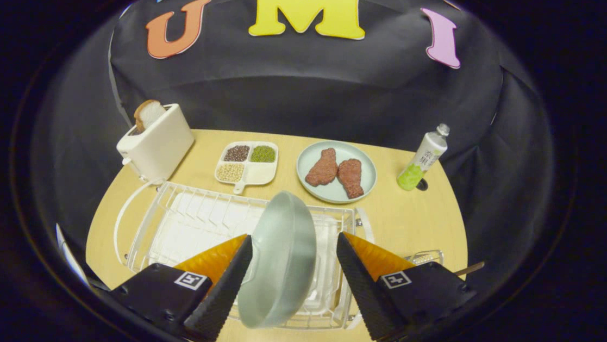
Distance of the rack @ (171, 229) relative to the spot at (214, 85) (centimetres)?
Around 54.5 cm
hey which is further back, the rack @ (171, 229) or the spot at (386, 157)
The spot at (386, 157)
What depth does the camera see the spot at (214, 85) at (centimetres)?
Around 49.2 cm
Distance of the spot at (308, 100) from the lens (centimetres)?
Around 55.3 cm
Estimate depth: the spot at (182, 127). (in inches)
Around 16.0 in
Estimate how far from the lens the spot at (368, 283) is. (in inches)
Around 2.8 in
